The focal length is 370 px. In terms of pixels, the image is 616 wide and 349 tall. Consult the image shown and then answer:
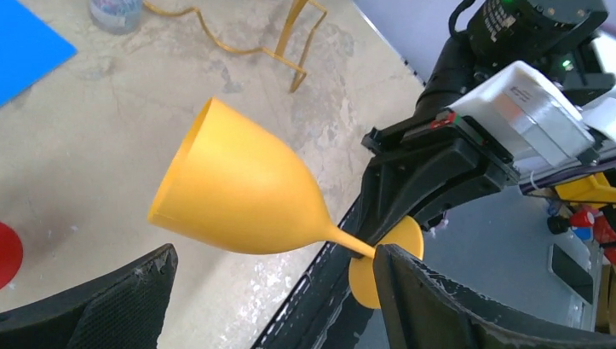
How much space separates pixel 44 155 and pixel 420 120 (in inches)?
14.70

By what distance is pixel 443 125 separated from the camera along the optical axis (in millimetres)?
237

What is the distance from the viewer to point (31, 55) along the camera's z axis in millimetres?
399

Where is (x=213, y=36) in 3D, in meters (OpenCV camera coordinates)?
(-0.136, -0.198, 0.531)

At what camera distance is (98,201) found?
38.7 centimetres

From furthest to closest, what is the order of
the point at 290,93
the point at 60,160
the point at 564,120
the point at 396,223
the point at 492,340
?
the point at 290,93 > the point at 60,160 > the point at 396,223 > the point at 564,120 > the point at 492,340

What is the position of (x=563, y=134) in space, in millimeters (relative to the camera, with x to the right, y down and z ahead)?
(132, -21, 190)

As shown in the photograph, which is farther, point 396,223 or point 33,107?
point 33,107

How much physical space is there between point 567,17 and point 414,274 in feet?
0.710

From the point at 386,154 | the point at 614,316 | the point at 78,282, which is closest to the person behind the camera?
the point at 386,154

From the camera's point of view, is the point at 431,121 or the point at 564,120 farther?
the point at 431,121

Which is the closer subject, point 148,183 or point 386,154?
point 386,154

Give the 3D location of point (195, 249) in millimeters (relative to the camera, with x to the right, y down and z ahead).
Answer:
(-131, 88, 422)

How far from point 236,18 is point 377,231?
43.4cm

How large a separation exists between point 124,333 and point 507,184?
0.811ft

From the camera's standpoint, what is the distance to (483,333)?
0.230 ft

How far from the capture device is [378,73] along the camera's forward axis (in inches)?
27.40

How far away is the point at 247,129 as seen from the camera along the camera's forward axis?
19.4 cm

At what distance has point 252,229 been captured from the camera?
19.2 centimetres

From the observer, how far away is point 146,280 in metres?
0.115

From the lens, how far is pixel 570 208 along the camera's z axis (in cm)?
83.1

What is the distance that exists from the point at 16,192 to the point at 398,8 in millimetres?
704

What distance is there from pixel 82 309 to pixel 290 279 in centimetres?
40.4
